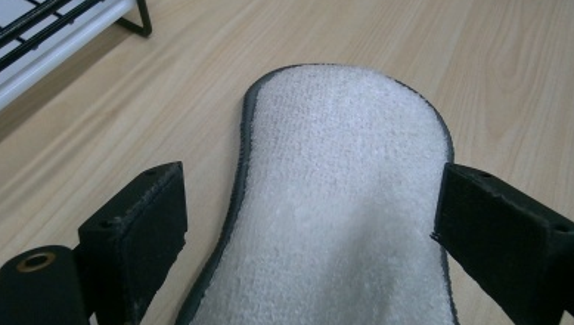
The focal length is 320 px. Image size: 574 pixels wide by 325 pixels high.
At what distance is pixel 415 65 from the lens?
19.1 centimetres

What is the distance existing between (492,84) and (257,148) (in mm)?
150

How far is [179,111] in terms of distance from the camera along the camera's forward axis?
6.06 inches

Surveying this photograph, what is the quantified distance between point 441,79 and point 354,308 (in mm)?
143

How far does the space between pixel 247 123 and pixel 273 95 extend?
0.069 ft

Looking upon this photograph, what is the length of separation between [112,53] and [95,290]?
0.14 meters

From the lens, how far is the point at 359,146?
0.15 metres

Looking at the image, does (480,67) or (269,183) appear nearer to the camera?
(269,183)

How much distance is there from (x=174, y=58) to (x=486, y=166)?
171 mm

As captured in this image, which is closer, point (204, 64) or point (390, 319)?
point (390, 319)

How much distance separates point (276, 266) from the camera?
12.1 centimetres

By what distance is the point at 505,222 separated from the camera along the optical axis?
7.0cm

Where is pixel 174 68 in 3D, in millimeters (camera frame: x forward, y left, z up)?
(165, 58, 49)

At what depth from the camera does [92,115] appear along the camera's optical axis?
5.76 inches

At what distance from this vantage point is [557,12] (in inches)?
9.34

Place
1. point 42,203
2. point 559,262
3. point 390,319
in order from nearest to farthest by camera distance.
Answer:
point 559,262, point 390,319, point 42,203

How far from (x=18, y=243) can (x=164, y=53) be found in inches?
4.24

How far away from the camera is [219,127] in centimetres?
15.3

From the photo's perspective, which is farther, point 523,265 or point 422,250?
point 422,250

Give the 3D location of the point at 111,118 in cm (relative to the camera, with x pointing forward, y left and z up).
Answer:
(14.7, 8.2, 2.0)

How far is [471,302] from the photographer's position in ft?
0.43

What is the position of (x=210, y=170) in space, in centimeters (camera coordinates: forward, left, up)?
(14.2, 3.4, -0.4)

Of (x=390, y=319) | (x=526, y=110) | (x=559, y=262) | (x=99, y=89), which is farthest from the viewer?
(x=526, y=110)
